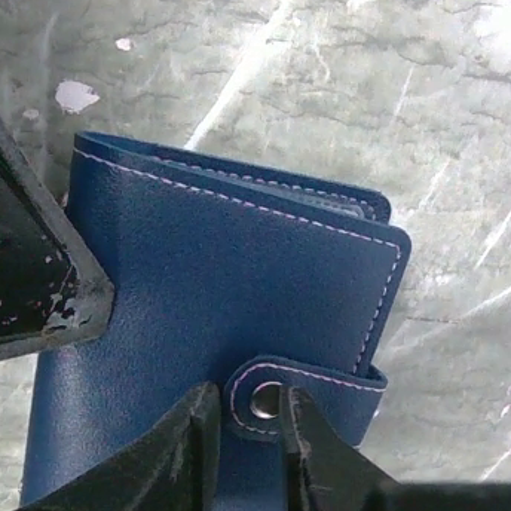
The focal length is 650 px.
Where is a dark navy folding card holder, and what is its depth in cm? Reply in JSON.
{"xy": [250, 254], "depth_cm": 14.0}
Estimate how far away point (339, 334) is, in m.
0.150
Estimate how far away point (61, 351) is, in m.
0.142
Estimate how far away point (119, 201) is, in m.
0.132
